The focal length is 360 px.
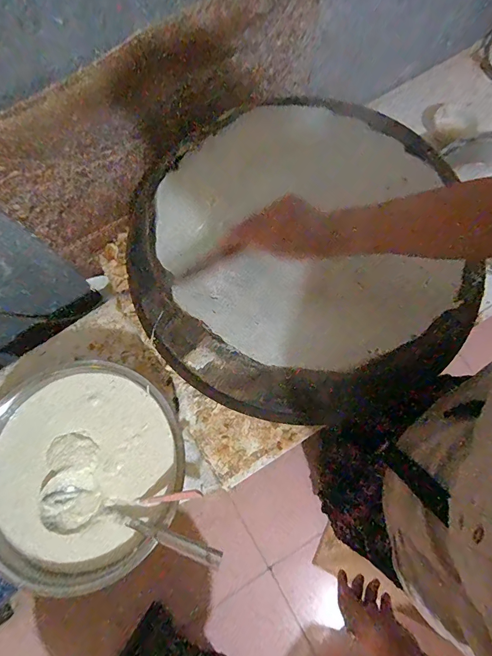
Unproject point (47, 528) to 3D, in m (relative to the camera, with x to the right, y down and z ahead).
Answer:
(-0.356, 0.361, 0.658)

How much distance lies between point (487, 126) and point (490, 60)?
8.15 inches

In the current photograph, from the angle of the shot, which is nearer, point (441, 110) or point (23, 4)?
point (23, 4)

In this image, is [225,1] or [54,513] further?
[54,513]

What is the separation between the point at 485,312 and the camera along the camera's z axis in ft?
2.673

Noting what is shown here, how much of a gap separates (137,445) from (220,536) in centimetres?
75.3

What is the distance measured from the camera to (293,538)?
124.0 centimetres

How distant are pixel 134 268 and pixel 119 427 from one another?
12.83 inches

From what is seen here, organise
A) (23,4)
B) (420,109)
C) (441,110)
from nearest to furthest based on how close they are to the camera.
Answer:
(23,4), (441,110), (420,109)

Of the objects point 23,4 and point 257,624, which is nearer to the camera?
point 23,4

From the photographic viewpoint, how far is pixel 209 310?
538 millimetres

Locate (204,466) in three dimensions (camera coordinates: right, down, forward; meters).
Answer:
(-0.086, 0.291, 0.762)

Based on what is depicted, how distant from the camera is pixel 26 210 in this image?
0.689 m

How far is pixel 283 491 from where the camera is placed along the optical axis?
1.300m

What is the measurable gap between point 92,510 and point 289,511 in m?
0.810

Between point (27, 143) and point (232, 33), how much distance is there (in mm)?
380

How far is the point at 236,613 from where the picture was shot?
3.900 ft

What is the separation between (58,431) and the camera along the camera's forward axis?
70.1 cm

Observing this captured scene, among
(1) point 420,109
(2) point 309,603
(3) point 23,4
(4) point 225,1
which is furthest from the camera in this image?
(2) point 309,603

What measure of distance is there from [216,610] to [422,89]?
1.796 meters

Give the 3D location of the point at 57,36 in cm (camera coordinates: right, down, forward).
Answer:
(-24.6, -38.1, 48.1)

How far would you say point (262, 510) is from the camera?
127.7 cm

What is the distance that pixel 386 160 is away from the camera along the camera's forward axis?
1.982 ft
